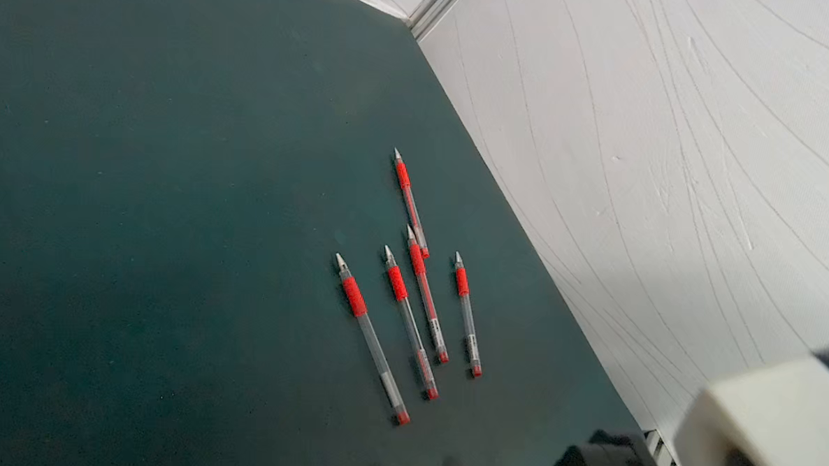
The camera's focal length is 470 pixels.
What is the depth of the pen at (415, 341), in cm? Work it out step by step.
Actual span ≈ 13.2 cm
Endpoints: (386, 247), (433, 399)
Apparent span = √((433 − 386)² + (399 − 247)²) = 159 px
Depth = focal length × actual span ÷ apparent span = 470 × 13.2 ÷ 159 = 39.0 cm
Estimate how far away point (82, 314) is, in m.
0.238
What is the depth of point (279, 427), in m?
0.281
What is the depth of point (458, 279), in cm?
49.9
